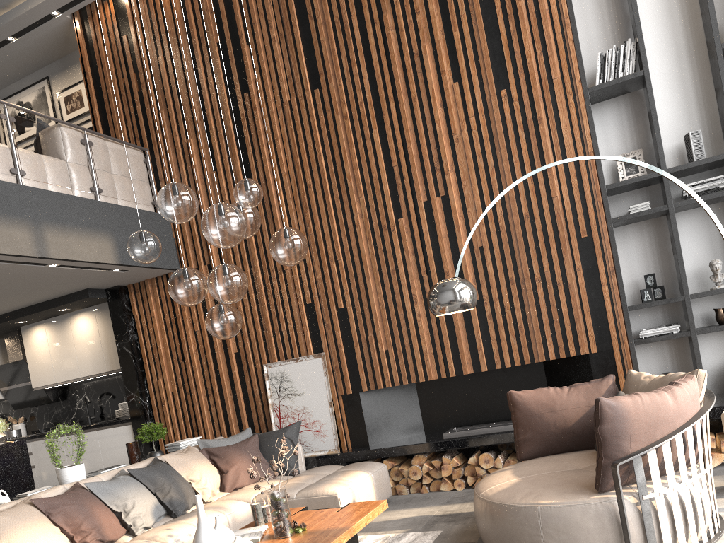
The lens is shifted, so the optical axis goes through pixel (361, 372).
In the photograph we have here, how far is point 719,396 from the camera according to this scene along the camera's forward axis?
5125 mm

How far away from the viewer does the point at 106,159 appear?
20.1 ft

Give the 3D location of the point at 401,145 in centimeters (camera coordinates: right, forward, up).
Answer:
(36, 562, 206)

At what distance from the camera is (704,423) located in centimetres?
335

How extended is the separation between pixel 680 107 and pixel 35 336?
24.6 ft

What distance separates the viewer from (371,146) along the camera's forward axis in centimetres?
575

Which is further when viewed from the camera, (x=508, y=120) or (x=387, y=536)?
(x=508, y=120)

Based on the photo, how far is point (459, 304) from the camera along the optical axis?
382cm

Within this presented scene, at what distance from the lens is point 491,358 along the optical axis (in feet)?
18.1

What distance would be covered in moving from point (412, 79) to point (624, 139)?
193 centimetres

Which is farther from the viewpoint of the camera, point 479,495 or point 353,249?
point 353,249

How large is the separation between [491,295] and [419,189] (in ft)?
3.81

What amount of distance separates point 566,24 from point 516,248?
1.80m

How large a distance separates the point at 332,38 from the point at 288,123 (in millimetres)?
862

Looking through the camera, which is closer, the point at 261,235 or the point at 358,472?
the point at 358,472

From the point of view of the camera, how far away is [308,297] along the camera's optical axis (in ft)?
20.2

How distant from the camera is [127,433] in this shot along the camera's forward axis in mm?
7115

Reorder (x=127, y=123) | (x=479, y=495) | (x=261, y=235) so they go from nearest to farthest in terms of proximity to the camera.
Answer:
1. (x=479, y=495)
2. (x=261, y=235)
3. (x=127, y=123)

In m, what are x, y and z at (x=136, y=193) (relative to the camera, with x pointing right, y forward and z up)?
(-2.34, 6.43, 1.86)

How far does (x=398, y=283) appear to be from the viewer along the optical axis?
578 centimetres

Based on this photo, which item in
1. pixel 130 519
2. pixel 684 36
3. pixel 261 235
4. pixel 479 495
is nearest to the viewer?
pixel 479 495

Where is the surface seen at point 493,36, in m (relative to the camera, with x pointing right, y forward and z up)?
(1.12, 5.25, 2.85)

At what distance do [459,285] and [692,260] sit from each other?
2.64 metres
